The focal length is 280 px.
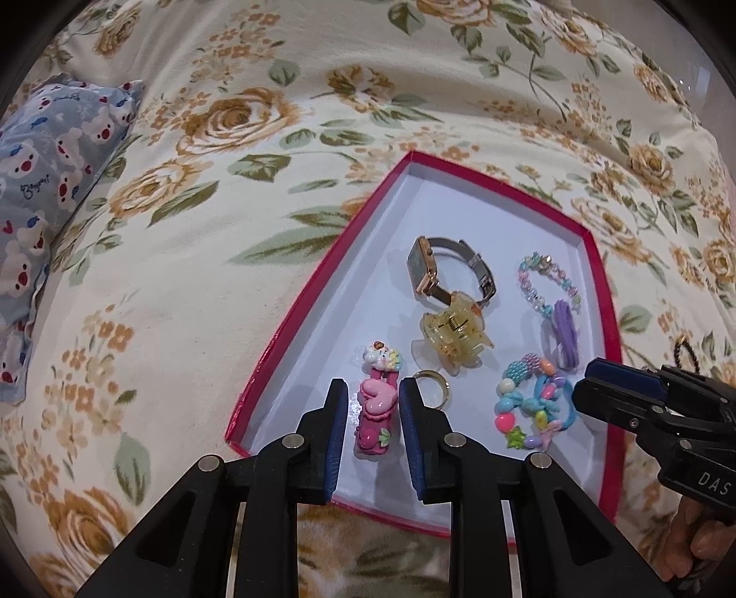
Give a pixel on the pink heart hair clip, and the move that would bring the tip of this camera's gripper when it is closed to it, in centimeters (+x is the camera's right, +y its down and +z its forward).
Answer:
[375, 409], offset (0.2, 0.9, -0.2)

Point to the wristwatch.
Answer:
(444,272)

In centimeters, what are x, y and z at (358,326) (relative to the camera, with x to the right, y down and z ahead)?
(-0.9, 0.7, 16.6)

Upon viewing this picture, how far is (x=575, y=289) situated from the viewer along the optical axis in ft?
0.660

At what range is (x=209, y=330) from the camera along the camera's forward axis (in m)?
0.165

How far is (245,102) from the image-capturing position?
11.59 inches

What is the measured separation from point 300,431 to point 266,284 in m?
0.119

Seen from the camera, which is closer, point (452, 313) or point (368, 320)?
point (452, 313)

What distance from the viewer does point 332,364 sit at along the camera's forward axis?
0.498 ft

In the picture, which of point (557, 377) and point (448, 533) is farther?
point (557, 377)

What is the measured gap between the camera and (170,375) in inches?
5.91

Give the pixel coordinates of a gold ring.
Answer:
(431, 386)

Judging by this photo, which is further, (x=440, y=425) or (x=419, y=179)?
(x=419, y=179)

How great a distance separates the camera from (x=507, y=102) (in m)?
0.338

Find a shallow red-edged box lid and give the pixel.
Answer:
(294, 313)

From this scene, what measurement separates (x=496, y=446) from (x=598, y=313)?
0.153 meters

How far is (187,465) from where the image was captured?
122mm

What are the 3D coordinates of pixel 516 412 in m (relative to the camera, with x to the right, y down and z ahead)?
(0.086, 0.058, 0.146)

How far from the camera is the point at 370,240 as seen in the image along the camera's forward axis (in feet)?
0.676

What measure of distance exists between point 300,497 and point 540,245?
0.273m

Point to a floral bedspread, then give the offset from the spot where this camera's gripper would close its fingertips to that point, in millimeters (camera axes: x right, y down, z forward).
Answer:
(193, 221), offset (-177, -128, 98)

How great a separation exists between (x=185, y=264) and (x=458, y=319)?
0.215 m
